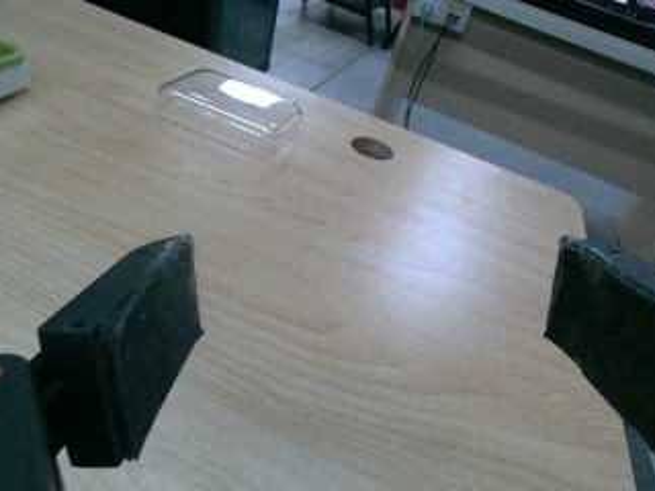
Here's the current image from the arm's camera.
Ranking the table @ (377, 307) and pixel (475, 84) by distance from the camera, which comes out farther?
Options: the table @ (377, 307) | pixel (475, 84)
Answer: pixel (475, 84)
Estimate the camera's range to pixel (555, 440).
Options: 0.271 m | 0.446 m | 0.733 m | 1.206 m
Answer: 0.271 m
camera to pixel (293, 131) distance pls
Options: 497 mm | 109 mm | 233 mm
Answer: 497 mm
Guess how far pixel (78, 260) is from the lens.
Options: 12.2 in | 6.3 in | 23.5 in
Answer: 12.2 in
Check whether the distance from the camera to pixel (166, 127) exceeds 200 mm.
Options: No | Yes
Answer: Yes
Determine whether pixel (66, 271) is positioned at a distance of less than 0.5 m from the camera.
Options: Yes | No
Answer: Yes
